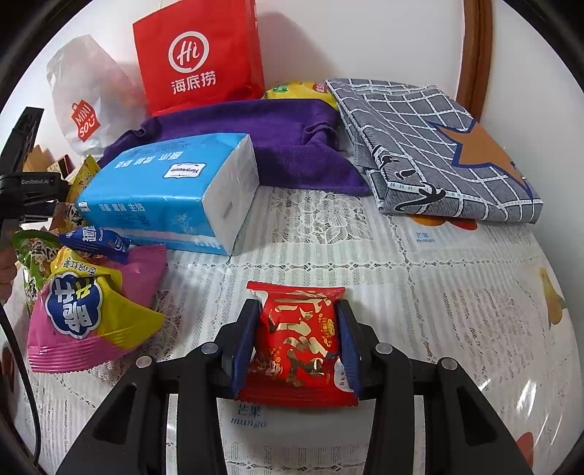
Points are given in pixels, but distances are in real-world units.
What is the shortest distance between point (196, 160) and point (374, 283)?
13.9cm

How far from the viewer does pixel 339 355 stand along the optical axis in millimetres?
91

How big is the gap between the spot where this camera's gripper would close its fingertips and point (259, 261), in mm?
43

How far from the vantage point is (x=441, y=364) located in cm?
6.1

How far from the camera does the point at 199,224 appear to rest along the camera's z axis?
0.406 ft

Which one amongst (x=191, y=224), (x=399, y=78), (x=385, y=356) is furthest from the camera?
(x=399, y=78)

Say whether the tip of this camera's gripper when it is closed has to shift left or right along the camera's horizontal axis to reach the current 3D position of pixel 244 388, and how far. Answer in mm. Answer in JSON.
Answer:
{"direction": "left", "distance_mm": 24}

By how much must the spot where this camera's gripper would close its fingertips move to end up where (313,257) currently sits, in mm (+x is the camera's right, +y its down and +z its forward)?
(10, -31, 21)

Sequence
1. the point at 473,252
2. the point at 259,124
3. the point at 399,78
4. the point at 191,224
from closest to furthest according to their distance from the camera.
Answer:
the point at 191,224, the point at 473,252, the point at 259,124, the point at 399,78

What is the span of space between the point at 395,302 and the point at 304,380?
0.246 ft

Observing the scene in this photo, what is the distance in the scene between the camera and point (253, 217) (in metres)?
0.177

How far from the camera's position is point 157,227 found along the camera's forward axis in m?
0.133

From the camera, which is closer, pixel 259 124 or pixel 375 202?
pixel 375 202

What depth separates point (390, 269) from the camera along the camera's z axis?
142mm

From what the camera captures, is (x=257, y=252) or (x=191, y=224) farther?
(x=257, y=252)

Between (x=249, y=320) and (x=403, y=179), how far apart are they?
142 millimetres

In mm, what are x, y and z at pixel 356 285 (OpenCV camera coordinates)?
(37, 23, 135)

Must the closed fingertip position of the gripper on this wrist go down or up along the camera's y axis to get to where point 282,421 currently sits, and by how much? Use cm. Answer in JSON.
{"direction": "down", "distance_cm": 4.5}

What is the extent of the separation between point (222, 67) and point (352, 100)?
23.2cm

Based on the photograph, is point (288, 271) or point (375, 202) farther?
point (375, 202)

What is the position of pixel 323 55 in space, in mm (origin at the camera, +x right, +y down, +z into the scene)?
(56, -402, 339)

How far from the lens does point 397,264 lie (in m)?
0.144

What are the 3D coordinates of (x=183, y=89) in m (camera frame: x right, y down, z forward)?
(-0.208, -0.294, 0.299)

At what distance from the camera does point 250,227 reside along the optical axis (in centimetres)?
17.0

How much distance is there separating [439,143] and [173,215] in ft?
1.051

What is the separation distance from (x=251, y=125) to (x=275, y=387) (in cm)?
34.4

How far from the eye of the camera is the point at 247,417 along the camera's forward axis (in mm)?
84
